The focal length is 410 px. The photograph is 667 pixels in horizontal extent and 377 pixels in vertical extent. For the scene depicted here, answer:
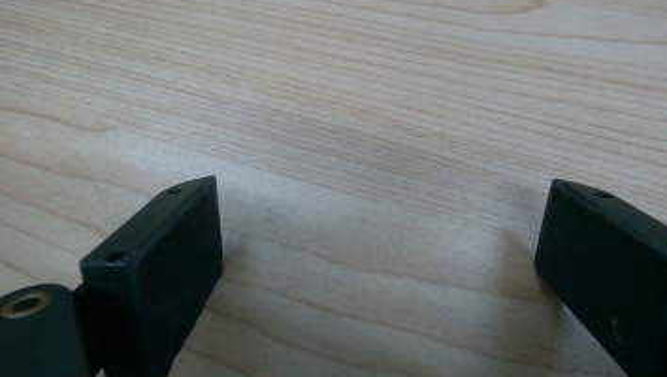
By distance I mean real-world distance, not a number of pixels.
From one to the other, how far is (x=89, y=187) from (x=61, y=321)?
0.070 meters

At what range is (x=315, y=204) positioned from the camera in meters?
0.110

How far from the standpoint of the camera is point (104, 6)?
0.486 feet

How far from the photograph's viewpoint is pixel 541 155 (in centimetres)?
11.5

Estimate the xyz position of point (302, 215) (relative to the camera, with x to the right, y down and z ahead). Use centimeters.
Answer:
(-0.8, 0.7, 10.9)

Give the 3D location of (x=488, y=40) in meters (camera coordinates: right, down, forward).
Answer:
(0.052, -0.050, 0.136)

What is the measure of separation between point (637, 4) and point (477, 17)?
5.9cm

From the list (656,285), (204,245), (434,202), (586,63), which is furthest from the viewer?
(586,63)

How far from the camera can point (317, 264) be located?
102 mm

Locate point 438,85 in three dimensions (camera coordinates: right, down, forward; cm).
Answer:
(3.3, -3.2, 12.8)

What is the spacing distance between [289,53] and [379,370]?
0.325ft

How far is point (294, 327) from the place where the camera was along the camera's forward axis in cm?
9.6

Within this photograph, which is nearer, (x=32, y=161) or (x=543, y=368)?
(x=543, y=368)

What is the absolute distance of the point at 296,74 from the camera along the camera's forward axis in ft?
0.430

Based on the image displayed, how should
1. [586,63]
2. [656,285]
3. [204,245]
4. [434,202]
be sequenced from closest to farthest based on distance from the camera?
[656,285]
[204,245]
[434,202]
[586,63]

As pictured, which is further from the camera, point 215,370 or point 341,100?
point 341,100

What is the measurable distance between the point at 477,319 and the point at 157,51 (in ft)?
0.417

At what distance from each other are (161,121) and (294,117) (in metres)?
0.040

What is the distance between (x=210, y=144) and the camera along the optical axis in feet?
0.393

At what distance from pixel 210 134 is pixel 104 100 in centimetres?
3.8

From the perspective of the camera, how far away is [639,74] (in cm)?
12.8

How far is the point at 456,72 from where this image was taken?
0.427 ft

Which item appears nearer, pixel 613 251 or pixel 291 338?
pixel 613 251
